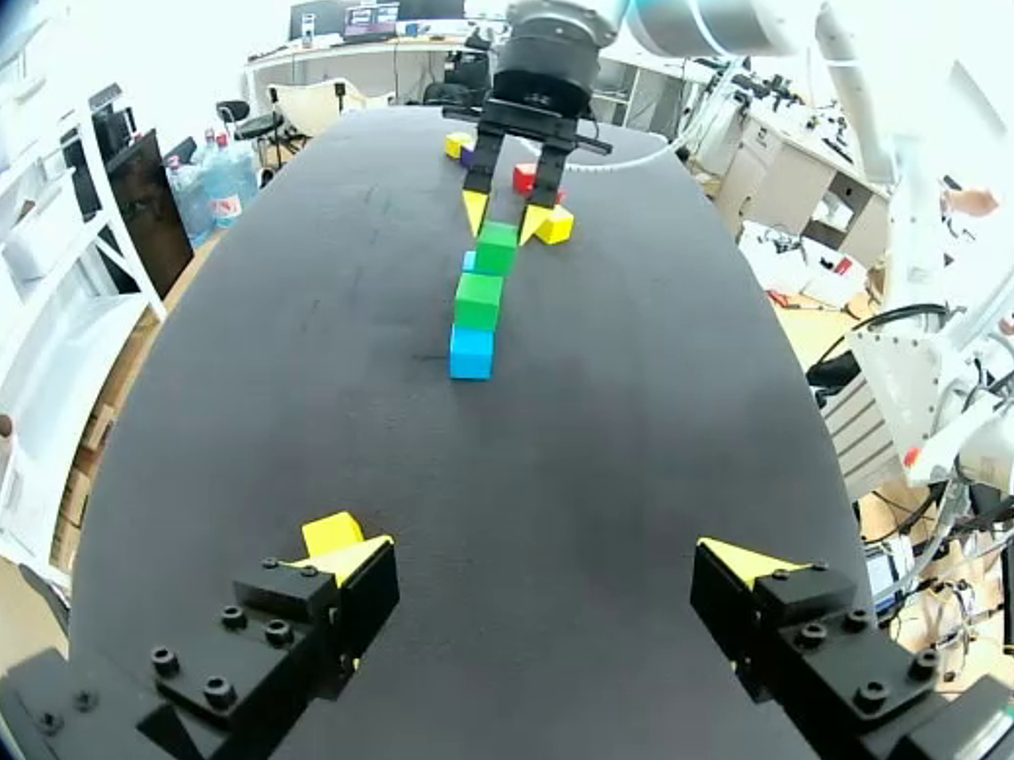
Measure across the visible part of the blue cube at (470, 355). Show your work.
True size ≈ 3.6 cm
Edges: (470, 330), (470, 379)
Apparent size = 379 - 330 = 49 px
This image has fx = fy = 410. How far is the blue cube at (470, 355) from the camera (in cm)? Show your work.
Distance = focal length · true size / apparent size = 410 · 3.6 / 49 = 30.1 cm
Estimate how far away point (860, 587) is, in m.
0.25
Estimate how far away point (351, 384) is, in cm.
28.9
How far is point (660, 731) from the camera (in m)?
0.18
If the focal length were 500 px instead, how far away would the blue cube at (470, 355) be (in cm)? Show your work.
Distance = focal length · true size / apparent size = 500 · 3.6 / 49 = 36.7 cm
